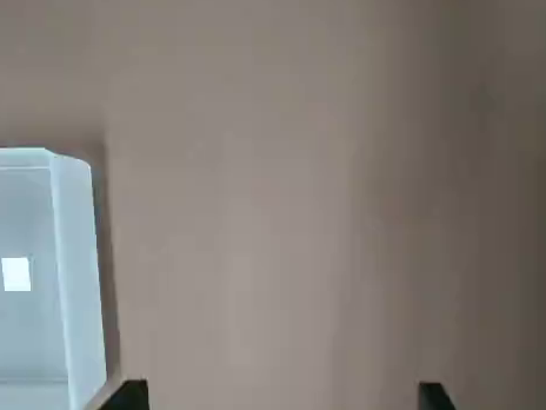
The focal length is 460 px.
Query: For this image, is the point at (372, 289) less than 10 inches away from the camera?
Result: no
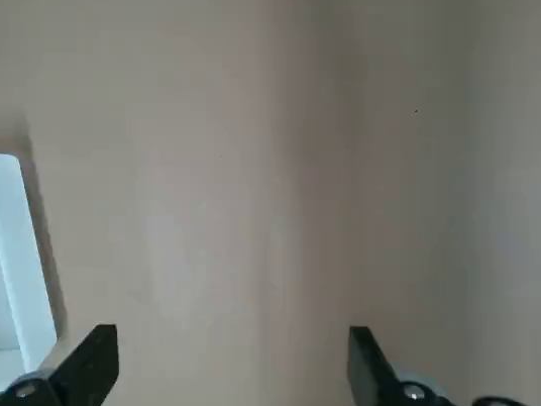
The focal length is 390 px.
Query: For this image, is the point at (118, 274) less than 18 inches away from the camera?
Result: no
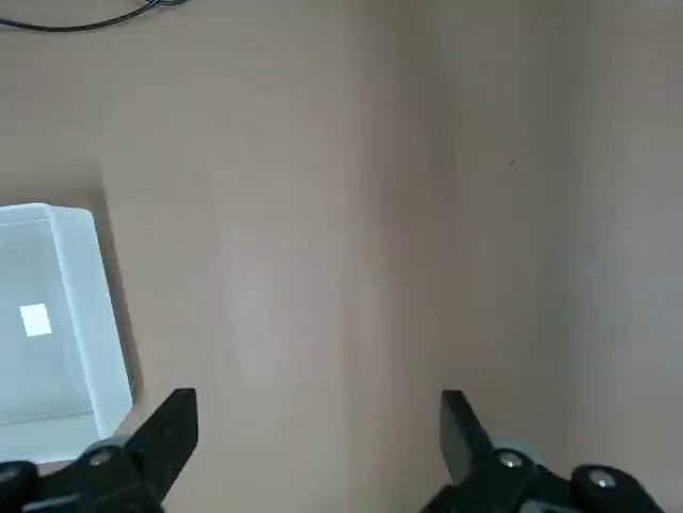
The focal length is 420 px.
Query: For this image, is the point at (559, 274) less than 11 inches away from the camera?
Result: no
